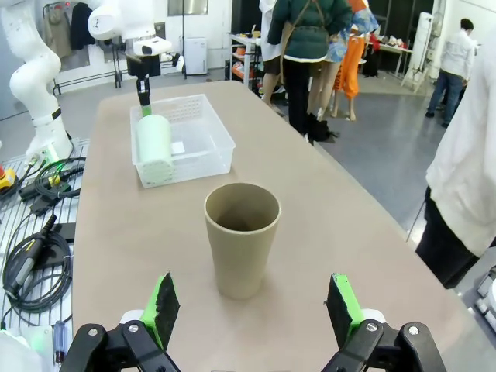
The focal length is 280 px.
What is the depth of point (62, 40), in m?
2.76
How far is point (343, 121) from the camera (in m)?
2.90
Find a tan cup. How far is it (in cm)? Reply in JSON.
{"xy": [242, 211], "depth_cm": 36.6}
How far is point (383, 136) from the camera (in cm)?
270.9
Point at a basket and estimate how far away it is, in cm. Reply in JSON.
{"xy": [200, 139], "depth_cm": 73.7}
